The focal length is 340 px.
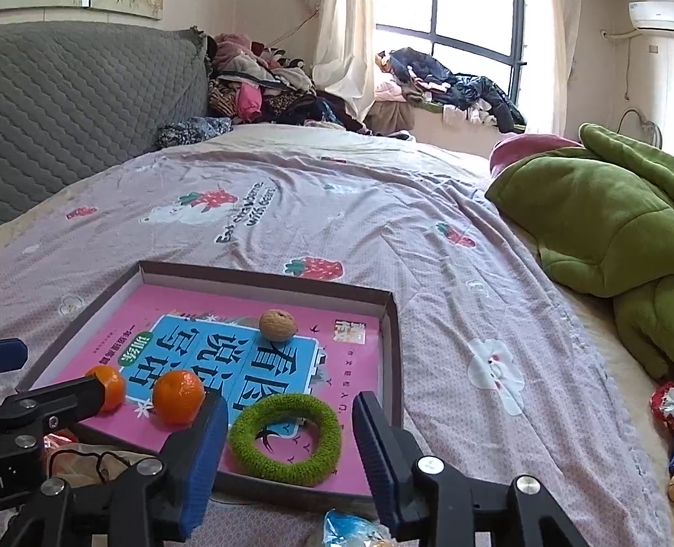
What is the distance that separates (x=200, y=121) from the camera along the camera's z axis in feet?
4.264

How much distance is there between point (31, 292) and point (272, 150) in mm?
868

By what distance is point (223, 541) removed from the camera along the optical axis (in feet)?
0.468

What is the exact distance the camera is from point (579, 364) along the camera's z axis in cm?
31.1

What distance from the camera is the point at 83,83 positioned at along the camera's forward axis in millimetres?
715

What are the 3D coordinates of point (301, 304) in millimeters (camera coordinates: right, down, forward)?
(-37, 32, 355)

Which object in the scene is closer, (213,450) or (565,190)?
(213,450)

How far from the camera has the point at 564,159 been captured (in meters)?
0.550

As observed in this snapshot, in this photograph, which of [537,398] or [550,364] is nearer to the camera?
[537,398]

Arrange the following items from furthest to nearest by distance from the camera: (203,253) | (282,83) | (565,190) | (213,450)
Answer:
1. (282,83)
2. (565,190)
3. (203,253)
4. (213,450)

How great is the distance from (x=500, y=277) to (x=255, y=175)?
53.8cm

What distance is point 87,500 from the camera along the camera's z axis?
0.051m

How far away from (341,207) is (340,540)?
0.536 metres

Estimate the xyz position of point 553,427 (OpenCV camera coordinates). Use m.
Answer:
(0.202, 0.129, 0.237)

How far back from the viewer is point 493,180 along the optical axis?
0.764m

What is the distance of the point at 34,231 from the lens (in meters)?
0.446

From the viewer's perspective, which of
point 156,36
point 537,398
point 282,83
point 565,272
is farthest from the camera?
point 282,83

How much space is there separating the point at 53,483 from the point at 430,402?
0.268 metres

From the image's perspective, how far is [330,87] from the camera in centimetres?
204.1

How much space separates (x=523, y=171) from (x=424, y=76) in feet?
7.867

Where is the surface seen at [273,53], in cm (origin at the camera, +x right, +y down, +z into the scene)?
(-41.3, -168.8, 215.8)

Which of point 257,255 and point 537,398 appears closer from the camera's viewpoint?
point 537,398

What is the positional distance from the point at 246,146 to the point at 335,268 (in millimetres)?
831
